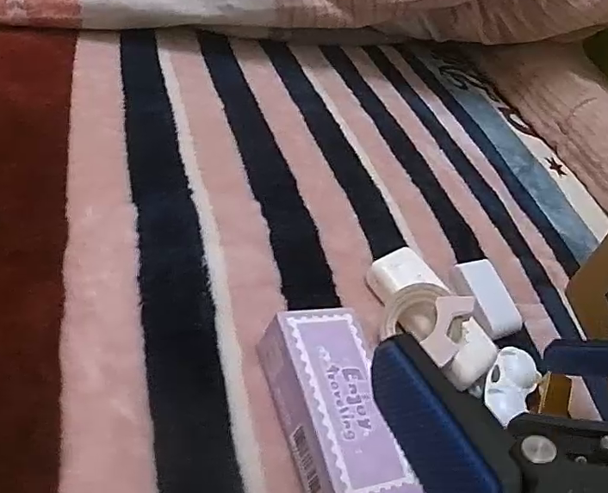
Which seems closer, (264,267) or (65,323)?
(65,323)

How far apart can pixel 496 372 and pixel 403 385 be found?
175 mm

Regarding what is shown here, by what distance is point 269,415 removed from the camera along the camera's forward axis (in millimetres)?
202

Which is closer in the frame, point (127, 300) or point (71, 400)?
point (71, 400)

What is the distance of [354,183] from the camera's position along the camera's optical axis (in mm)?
352

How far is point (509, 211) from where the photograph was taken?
0.427 meters

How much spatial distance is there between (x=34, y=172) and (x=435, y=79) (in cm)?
49.2

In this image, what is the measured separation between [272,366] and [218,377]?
0.072 feet

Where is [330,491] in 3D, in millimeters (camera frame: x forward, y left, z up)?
(165, -13, -82)

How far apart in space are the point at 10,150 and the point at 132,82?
0.121 meters

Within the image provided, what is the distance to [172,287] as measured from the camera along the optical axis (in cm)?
22.4

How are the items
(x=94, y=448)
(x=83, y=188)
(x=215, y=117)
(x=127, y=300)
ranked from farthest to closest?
(x=215, y=117) > (x=83, y=188) > (x=127, y=300) > (x=94, y=448)

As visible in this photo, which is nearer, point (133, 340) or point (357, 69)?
point (133, 340)

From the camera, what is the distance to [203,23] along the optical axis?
0.402 meters

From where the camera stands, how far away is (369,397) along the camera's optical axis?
196mm

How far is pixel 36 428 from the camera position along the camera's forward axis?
0.153 m

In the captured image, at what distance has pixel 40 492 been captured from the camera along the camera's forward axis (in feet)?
0.454

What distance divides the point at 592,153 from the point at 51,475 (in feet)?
1.962

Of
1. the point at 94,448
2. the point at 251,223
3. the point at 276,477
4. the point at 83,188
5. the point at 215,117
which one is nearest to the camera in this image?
the point at 94,448

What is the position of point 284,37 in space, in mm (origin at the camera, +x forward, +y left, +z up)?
(486, 12, 201)

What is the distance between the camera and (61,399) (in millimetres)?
164

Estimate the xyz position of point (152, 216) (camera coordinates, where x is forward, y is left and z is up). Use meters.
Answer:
(0.249, 0.074, 0.014)

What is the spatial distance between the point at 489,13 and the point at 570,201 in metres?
0.243
